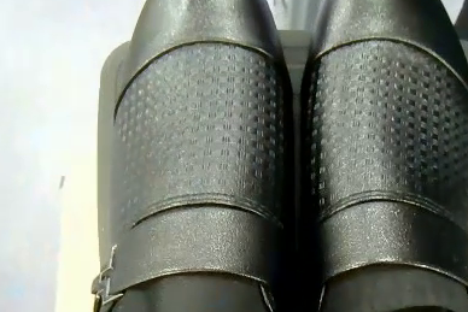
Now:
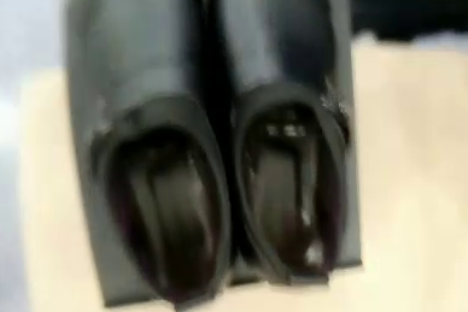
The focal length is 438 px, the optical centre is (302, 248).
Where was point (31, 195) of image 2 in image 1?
[68, 306]
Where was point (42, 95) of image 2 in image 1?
[94, 184]
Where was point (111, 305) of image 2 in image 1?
out of view
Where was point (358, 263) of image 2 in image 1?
out of view
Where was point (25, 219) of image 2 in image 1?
out of view
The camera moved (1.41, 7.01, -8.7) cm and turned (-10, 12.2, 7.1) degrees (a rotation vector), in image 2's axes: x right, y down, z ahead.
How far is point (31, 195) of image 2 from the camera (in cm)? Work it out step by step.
In image 1: (68, 306)
Lens distortion: too large to triangulate
Depth by eye: about 35.1 cm
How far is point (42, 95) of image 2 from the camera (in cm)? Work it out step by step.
In image 1: (94, 184)
Lens distortion: too large to triangulate
Depth by eye: about 35.1 cm
